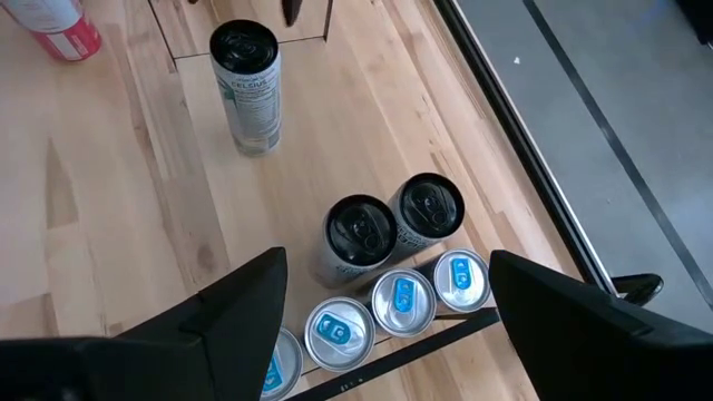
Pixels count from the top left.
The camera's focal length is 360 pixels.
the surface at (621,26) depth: 82.8 inches
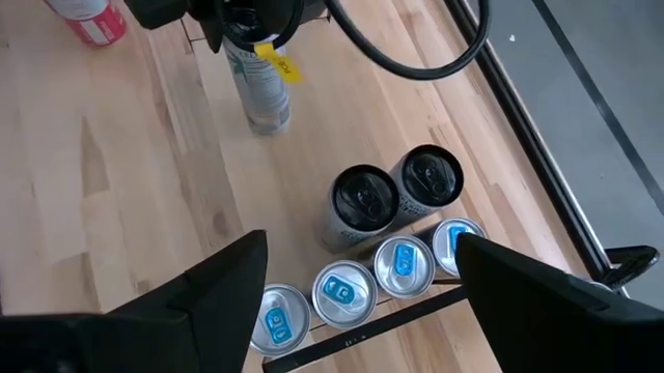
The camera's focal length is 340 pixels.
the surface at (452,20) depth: 23.2 inches
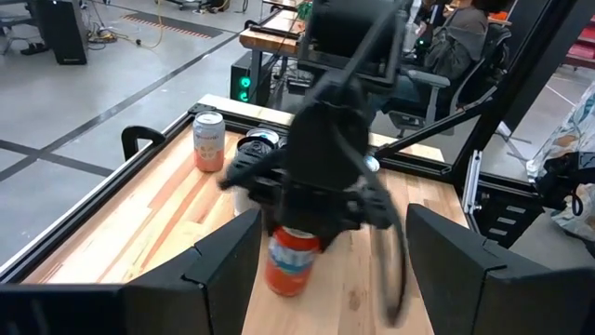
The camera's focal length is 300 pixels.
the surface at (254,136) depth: 17.8 inches
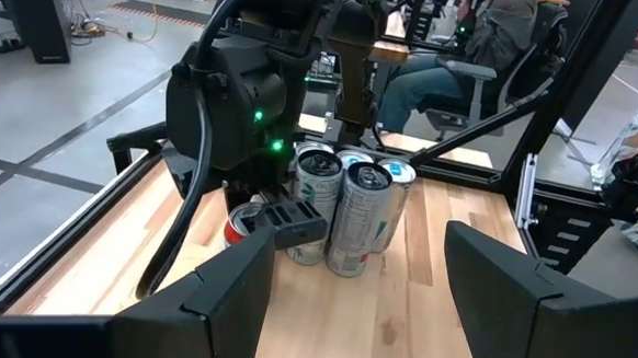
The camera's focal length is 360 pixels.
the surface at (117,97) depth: 110.9 inches
